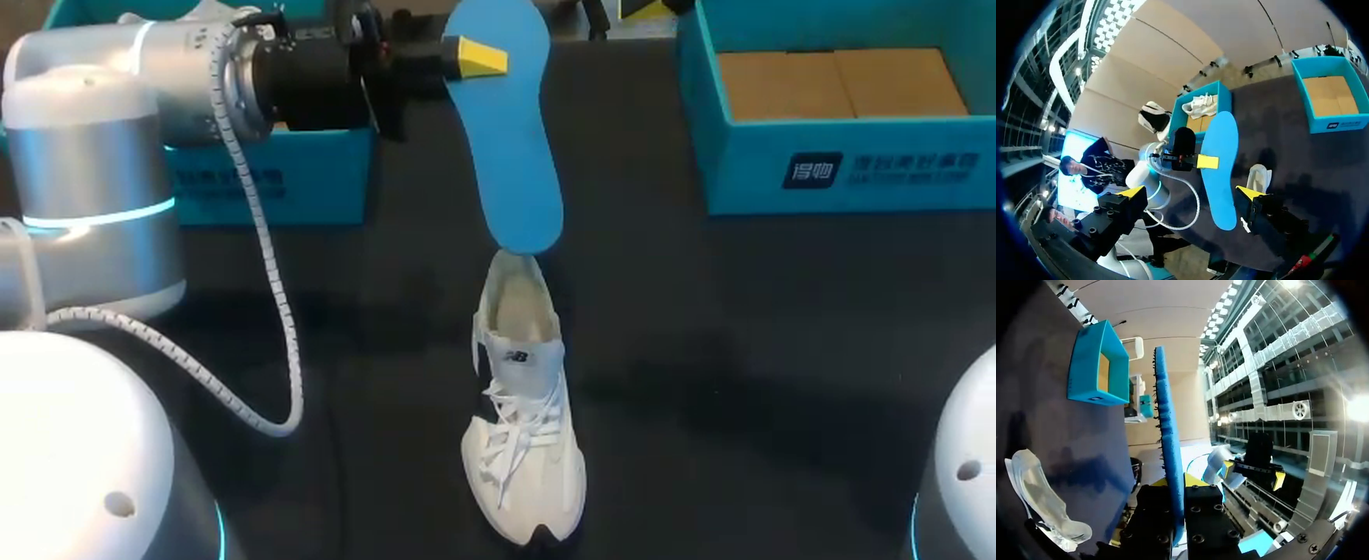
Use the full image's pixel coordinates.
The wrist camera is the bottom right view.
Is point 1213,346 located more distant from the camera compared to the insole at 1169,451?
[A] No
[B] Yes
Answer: [B] Yes
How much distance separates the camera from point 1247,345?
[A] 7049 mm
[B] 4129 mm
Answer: [B] 4129 mm
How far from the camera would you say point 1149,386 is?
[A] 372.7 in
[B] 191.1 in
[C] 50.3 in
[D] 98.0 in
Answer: [D] 98.0 in
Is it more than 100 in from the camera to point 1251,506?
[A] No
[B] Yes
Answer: [B] Yes
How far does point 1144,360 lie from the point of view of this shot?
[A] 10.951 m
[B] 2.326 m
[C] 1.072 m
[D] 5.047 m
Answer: [B] 2.326 m
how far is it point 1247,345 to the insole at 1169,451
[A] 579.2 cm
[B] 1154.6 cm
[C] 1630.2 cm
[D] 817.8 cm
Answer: [A] 579.2 cm
